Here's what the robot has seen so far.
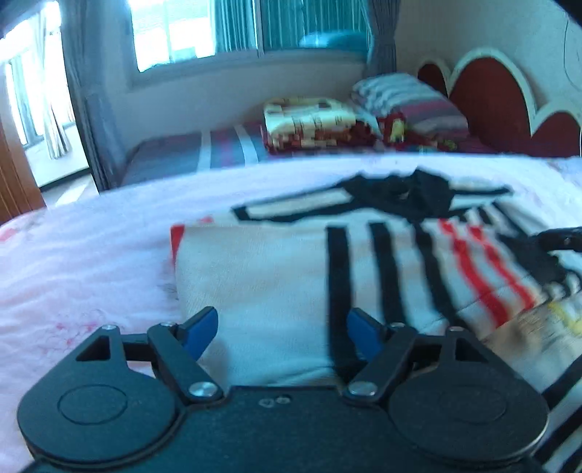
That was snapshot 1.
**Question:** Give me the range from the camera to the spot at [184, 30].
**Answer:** 50.0 inches

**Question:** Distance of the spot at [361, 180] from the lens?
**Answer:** 12.1 inches

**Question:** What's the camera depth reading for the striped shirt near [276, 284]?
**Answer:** 7.5 inches

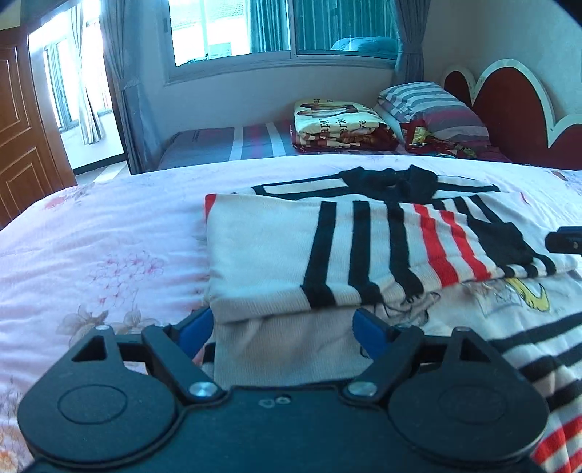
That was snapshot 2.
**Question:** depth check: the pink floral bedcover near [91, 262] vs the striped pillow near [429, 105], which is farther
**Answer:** the striped pillow

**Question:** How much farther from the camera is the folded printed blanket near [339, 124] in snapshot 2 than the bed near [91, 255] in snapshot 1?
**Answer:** 34.7 inches

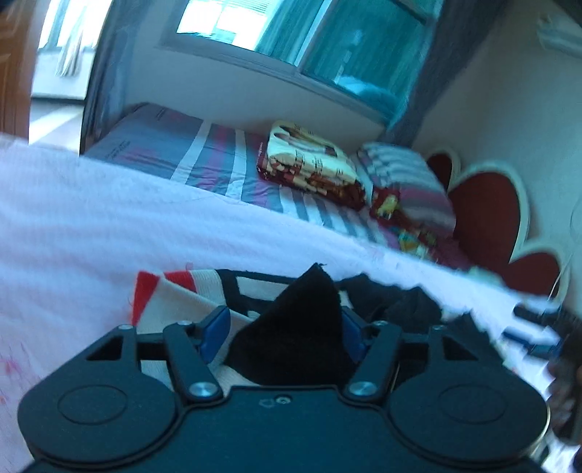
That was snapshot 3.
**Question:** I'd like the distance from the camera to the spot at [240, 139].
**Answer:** 53.7 inches

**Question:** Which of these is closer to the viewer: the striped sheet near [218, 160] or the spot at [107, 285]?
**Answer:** the spot at [107, 285]

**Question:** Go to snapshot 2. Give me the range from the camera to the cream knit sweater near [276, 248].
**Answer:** 10.1 inches

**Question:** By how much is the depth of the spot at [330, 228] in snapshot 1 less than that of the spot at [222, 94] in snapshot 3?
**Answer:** 44.6 inches

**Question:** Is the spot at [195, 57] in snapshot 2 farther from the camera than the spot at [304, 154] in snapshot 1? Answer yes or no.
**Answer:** yes

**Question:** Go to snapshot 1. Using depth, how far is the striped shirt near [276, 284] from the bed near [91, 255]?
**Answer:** 8.1 inches

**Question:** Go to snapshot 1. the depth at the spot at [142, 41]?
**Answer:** 46.5 inches

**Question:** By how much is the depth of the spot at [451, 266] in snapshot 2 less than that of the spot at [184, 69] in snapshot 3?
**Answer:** 39.8 inches

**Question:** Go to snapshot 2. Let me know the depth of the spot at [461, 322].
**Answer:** 7.1 inches

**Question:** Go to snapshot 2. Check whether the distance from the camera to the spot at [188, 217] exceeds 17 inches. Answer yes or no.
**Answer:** no

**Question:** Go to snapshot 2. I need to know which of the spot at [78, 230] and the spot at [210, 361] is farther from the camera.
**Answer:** the spot at [78, 230]

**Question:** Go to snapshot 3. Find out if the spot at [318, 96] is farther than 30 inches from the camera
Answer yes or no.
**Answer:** yes

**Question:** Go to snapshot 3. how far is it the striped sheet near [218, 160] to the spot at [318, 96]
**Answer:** 33.3 inches

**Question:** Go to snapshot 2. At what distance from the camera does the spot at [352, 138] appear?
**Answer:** 45.2 inches

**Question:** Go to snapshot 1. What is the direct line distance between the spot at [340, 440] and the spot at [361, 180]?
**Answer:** 11.8 inches

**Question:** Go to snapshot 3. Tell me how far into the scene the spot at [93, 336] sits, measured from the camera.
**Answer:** 5.1 inches

